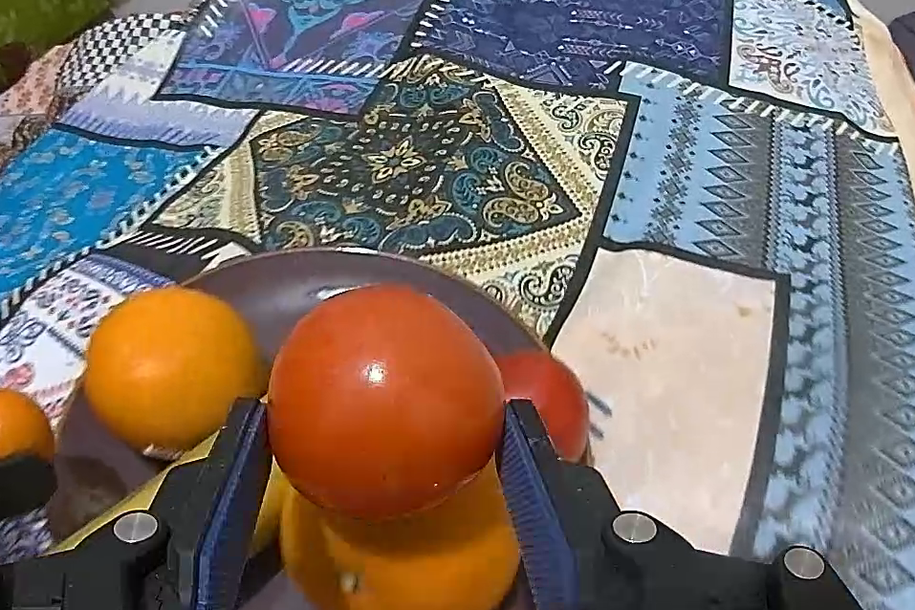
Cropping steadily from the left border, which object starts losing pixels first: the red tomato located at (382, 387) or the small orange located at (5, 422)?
the small orange
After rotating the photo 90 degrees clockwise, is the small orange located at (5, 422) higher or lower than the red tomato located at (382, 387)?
higher
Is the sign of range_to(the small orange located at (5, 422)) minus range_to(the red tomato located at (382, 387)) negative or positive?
positive
